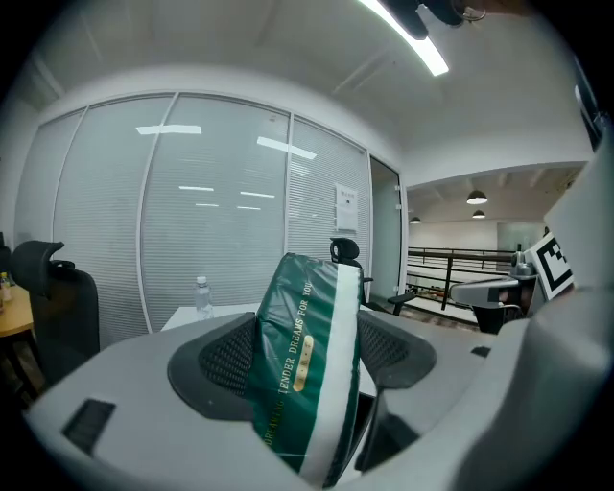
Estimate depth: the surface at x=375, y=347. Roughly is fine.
About 0.06 m
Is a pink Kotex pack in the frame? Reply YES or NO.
NO
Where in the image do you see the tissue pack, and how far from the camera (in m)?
x=301, y=365, 0.07 m
